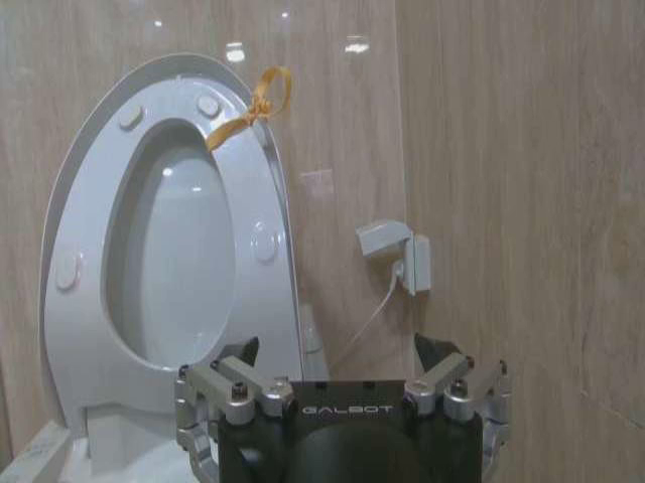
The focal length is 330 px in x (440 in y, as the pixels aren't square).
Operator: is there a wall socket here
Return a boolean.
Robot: true
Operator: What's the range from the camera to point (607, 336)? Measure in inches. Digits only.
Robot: 12.1
